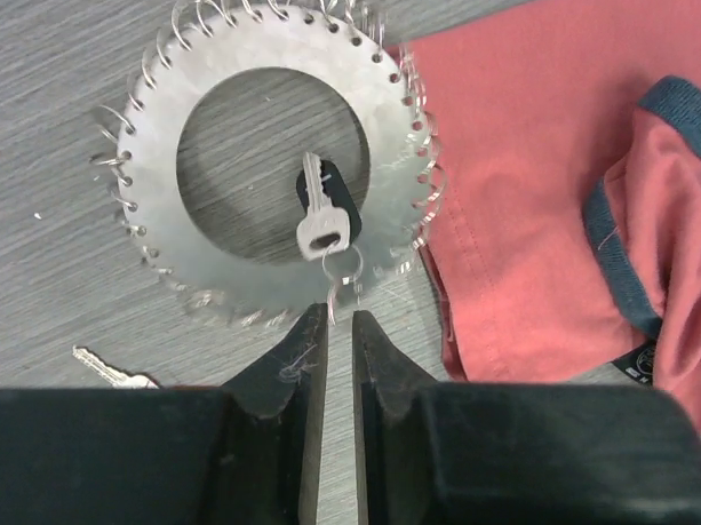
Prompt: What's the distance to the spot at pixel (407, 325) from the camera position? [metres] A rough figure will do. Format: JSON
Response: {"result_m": 0.25}

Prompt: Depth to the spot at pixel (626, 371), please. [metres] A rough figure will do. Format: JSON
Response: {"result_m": 0.25}

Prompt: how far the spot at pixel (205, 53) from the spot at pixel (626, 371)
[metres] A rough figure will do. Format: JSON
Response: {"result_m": 0.28}

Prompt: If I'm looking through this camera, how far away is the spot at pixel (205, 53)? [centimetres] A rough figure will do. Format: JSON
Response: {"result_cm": 20}

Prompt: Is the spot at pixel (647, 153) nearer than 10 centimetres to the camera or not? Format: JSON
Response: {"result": false}

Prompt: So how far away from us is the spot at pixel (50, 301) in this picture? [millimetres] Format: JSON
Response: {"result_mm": 231}

